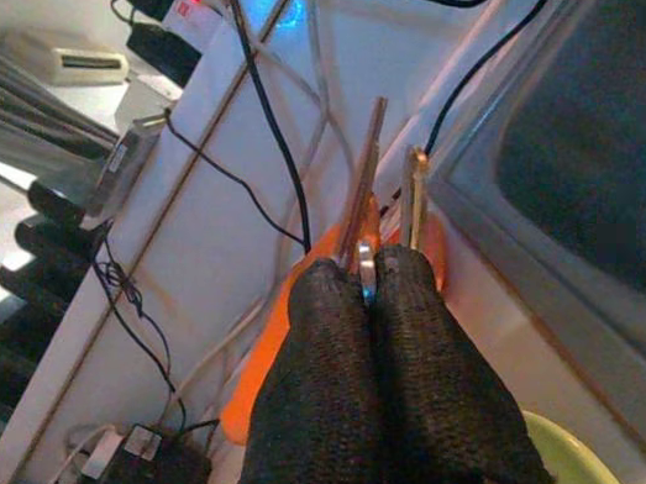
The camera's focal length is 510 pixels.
Query: Please report the distance between the lens and the point at (300, 225). Give it in m.
Result: Approx. 0.513 meters.
Query: In the actual world, the point at (300, 225) is how far from the point at (26, 258) in m?
Result: Approx. 0.385 meters.
Query: For this image, is the camera closer to the point at (571, 350) or not, when compared with the point at (645, 398)? True or false?
Result: False.
Query: The point at (314, 211) is less than 1.3 meters from camera, true? True or false?
Result: True.
Query: Judge whether the point at (213, 395) lies more than 0.3 meters away from the camera. True or false?
Result: True.
Query: How far from the camera would you say the point at (26, 258) is in m?
Result: Approx. 0.644 meters.
Query: camera to the point at (461, 16) distance pls
Give it in m.
Result: Approx. 0.460 meters.
